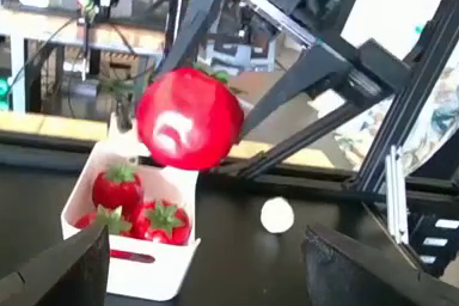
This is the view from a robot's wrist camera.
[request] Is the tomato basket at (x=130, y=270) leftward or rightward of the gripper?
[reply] left
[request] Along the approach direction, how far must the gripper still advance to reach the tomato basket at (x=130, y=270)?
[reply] 23.4 centimeters
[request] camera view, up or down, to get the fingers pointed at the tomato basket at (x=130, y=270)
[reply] down
